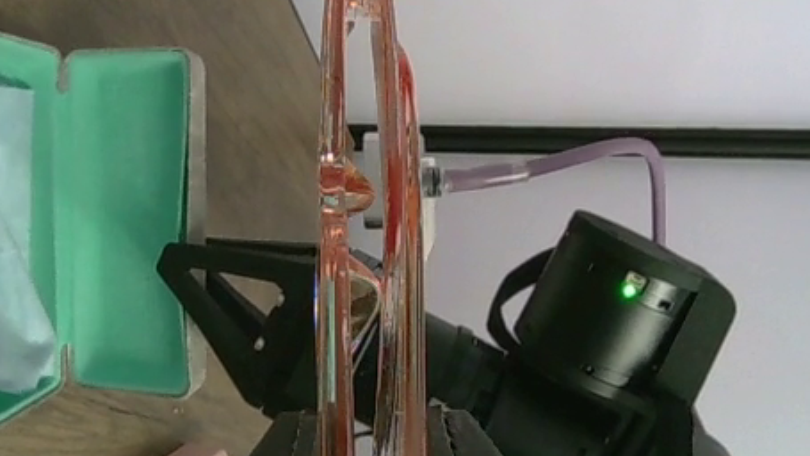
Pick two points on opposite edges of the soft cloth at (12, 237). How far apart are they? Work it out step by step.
Physical size ≈ 13.0 cm
Edge pixels: (9, 87), (17, 392)
Size in pixels = √((17 - 9)² + (392 - 87)²) = 305 px
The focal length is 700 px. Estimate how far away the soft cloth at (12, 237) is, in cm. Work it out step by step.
Depth = focal length × physical size / size in pixels = 700 × 13.0 / 305 = 29.8 cm
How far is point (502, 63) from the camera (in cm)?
79.4
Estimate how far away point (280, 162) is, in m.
0.66
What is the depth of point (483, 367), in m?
0.29
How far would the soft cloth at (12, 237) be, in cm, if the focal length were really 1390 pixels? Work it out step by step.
Depth = focal length × physical size / size in pixels = 1390 × 13.0 / 305 = 59.2 cm
